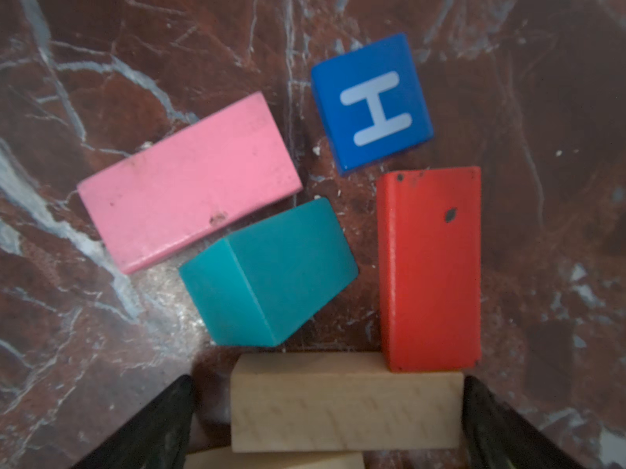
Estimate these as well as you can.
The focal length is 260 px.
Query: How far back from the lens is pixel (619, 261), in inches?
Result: I'd estimate 3.8 inches.
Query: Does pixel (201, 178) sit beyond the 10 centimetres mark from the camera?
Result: no
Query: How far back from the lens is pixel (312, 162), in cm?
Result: Looks like 9.4 centimetres.
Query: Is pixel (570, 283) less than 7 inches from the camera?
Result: yes
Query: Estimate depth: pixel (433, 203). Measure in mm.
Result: 80 millimetres.
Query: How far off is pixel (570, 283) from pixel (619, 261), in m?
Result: Straight line: 0.020 metres.
